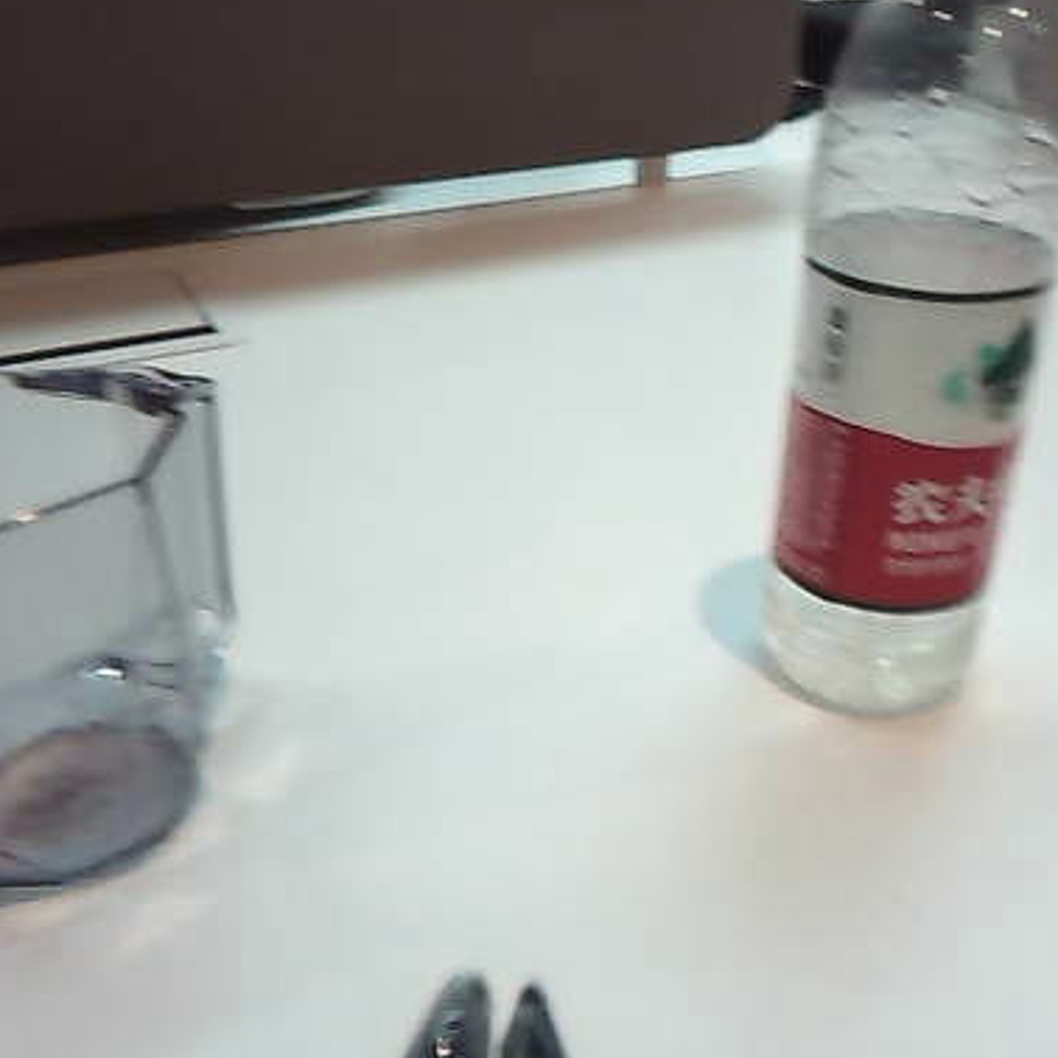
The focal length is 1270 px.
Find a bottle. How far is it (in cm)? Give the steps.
Position in the image: (955, 96)
Opposite edges: (806, 260), (1044, 300)
Apparent span = sqrt((1044 - 806)^2 + (300 - 260)^2) = 241 px
Actual span: about 5.8 cm
Depth = focal length * actual span / apparent span = 1270 * 5.8 / 241 = 30.6 cm
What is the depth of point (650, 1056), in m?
0.270
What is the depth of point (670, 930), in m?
0.300
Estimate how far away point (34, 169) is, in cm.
65.6
